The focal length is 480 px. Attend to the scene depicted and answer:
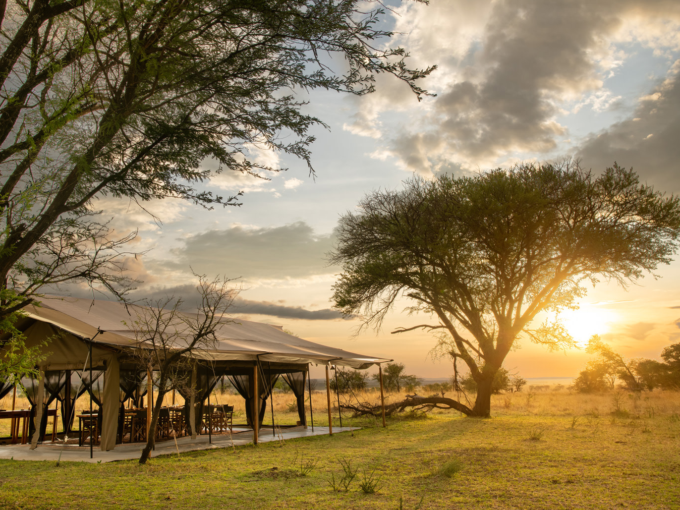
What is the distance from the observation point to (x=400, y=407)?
16037 millimetres

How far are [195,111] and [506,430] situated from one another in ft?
33.2

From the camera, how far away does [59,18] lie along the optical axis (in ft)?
17.8

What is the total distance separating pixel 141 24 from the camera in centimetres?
496

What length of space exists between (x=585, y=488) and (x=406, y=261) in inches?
392

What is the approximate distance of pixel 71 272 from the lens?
5.53m

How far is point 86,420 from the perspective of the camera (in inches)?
431

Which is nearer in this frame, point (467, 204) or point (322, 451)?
point (322, 451)

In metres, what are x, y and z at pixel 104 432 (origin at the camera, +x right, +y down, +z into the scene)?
(-4.66, 3.52, 9.31)

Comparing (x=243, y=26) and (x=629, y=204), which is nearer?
(x=243, y=26)

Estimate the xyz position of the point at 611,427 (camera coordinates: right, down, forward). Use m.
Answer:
(6.48, 4.12, 11.69)

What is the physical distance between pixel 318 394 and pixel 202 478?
23.6 meters

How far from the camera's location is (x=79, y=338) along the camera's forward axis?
9477 millimetres

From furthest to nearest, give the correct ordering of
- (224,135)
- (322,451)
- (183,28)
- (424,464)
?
(322,451) > (424,464) > (224,135) > (183,28)

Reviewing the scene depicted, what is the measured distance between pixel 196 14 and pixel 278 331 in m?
13.5

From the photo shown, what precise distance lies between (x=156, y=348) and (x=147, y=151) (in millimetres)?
4216

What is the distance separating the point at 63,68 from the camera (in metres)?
5.39

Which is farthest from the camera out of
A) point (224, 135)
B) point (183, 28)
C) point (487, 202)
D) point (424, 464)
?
point (487, 202)

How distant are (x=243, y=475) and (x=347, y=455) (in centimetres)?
229

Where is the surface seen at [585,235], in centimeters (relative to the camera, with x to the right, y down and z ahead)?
(680, -54, 1356)

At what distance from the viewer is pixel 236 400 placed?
26.1 metres

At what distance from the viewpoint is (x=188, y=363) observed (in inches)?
349

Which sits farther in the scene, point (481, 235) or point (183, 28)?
point (481, 235)
